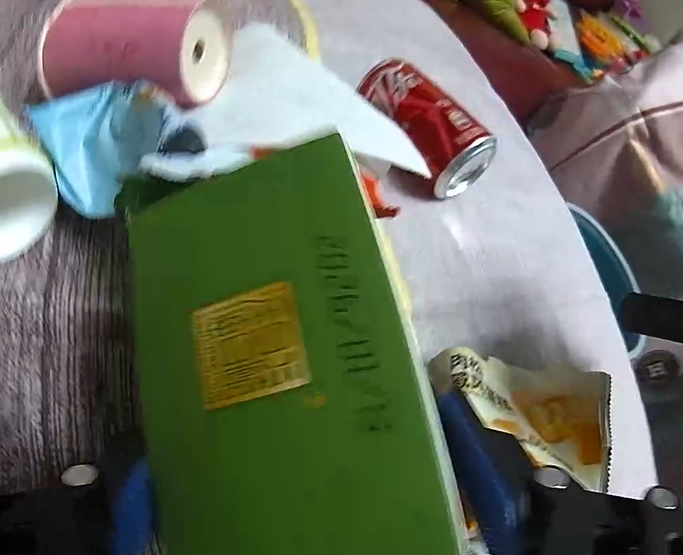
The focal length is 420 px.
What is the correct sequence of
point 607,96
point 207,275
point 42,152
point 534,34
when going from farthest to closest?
1. point 534,34
2. point 607,96
3. point 42,152
4. point 207,275

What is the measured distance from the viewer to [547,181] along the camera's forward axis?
395mm

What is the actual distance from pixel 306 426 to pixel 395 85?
0.24 metres

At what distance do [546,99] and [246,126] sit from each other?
811 mm

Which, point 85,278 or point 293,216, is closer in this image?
point 293,216

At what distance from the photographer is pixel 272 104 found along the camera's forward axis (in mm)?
198

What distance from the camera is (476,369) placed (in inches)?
7.56

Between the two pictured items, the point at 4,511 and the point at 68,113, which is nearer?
the point at 4,511

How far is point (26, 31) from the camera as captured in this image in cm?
20.9

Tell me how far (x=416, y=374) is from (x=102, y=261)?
0.15 meters

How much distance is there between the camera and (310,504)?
73 mm

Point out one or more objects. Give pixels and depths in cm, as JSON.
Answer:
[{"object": "green box", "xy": [285, 363], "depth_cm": 8.6}, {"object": "crumpled blue bag", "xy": [94, 144], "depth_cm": 15.1}, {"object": "pink roll", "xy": [128, 45], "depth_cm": 14.6}]

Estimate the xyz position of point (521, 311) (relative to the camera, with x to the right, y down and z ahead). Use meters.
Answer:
(0.124, 0.022, 0.271)

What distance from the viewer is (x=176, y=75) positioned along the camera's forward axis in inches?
6.25

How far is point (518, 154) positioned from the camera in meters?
0.39

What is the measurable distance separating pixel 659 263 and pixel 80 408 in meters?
0.71

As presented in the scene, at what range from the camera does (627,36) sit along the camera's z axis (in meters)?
1.16

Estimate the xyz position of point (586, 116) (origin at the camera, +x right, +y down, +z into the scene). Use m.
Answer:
(0.435, -0.282, 0.610)
